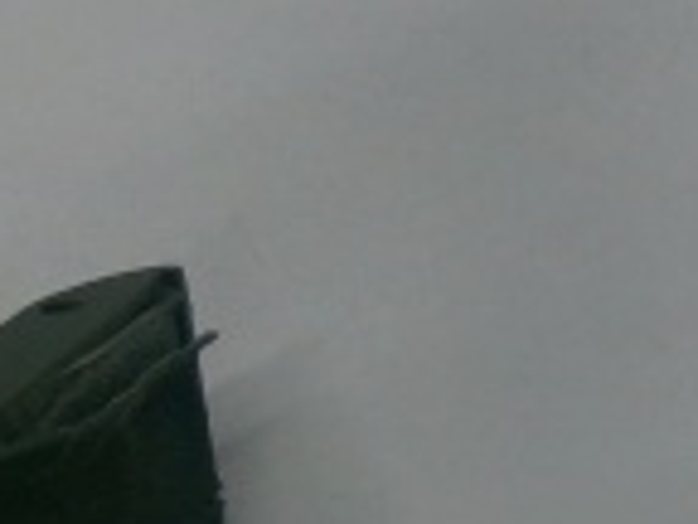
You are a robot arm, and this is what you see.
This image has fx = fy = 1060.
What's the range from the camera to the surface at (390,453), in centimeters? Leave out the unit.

10.0

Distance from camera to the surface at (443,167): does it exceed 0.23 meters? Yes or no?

no

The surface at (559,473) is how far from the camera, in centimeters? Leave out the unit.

9.3

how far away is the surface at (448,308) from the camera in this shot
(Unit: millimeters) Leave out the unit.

103

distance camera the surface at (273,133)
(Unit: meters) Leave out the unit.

0.117

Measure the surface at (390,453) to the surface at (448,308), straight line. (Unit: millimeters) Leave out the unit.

15

